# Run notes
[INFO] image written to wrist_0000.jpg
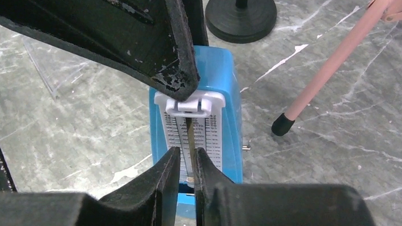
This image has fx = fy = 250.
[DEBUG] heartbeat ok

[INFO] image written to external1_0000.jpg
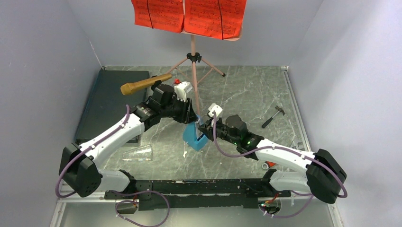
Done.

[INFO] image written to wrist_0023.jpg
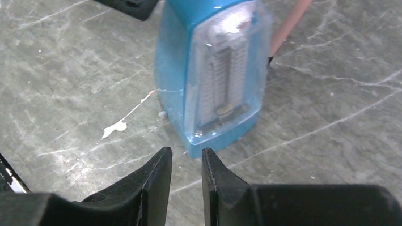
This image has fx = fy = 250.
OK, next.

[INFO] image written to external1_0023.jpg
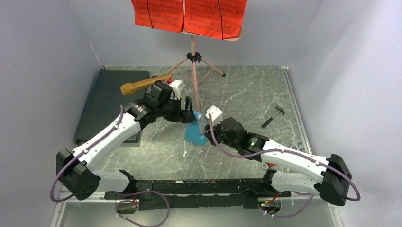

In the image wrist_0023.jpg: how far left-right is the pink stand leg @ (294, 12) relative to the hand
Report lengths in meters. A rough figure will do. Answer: Right: 0.11 m.
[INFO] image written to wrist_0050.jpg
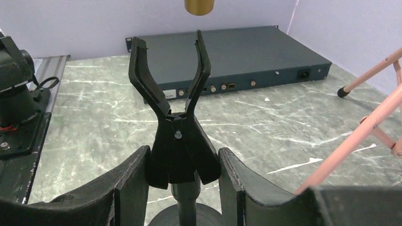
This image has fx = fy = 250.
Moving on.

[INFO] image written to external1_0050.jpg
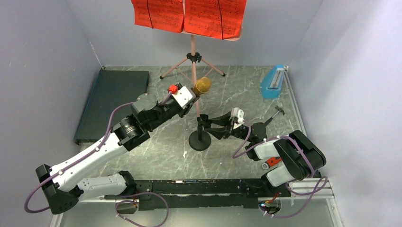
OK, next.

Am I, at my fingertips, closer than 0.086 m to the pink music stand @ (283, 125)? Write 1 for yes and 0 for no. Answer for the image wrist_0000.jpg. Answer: 0
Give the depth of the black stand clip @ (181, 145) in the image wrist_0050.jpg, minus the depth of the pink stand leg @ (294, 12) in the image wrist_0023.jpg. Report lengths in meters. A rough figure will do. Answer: -0.13 m.
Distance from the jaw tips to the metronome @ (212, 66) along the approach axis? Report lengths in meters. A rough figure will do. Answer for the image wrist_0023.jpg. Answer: 0.03 m.
